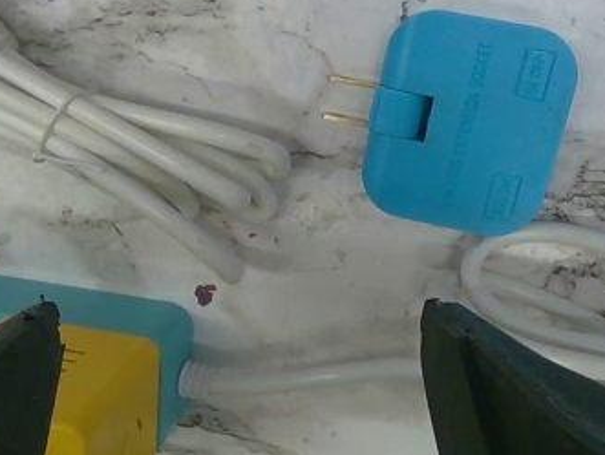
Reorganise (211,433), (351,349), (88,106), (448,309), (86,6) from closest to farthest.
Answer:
(448,309)
(88,106)
(86,6)
(351,349)
(211,433)

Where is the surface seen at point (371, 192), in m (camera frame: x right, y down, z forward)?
(0.022, -0.011, 0.232)

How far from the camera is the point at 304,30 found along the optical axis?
23.6 cm

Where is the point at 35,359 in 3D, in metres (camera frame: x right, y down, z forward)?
(-0.049, 0.024, 0.129)

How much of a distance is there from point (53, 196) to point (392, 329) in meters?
0.135

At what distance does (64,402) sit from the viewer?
19.4 centimetres

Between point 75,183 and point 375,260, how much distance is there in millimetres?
114

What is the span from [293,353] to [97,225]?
0.088 m

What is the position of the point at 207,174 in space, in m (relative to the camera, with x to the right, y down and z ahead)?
(-0.030, -0.016, 0.223)

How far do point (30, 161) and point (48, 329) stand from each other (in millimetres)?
144

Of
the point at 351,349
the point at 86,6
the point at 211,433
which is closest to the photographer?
the point at 86,6

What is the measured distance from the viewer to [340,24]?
0.233m

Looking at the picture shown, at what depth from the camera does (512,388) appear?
9.7 centimetres

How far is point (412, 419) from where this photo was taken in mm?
269

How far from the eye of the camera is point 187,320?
270 millimetres

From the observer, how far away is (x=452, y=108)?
21.8 centimetres

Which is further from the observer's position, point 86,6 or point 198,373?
point 198,373

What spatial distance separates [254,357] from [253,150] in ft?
0.284

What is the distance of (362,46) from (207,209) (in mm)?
79

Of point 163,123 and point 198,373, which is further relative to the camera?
point 198,373

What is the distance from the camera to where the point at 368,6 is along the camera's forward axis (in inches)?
9.07

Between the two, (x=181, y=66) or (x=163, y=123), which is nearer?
(x=163, y=123)

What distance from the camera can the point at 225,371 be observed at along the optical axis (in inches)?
10.86
